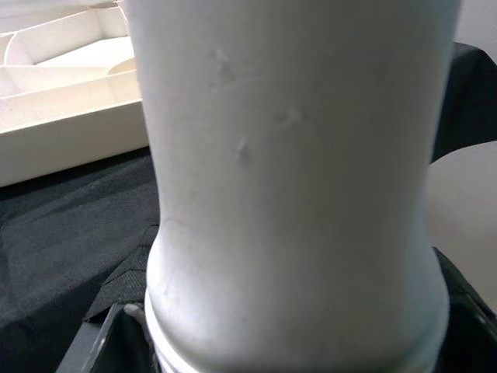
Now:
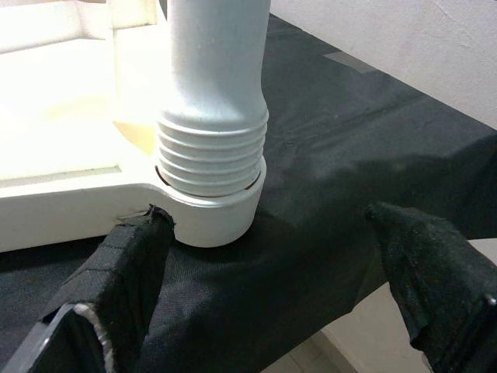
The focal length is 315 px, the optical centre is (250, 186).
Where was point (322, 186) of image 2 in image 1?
hidden
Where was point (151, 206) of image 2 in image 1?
on the gripper
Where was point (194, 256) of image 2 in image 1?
hidden
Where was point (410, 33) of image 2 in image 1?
out of view
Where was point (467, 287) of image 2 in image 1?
on the gripper
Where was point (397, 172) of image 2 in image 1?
hidden
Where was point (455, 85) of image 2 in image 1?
hidden
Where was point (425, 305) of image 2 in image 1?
on the gripper
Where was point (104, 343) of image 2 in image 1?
on the gripper
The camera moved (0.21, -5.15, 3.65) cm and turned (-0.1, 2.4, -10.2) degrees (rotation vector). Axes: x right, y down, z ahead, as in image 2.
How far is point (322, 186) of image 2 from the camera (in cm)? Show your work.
In image 1: hidden, so can't triangulate
Estimated depth ≈ 19.7 cm
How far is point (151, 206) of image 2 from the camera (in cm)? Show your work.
In image 1: it moves with the camera, so can't triangulate
Estimated depth ≈ 10.3 cm
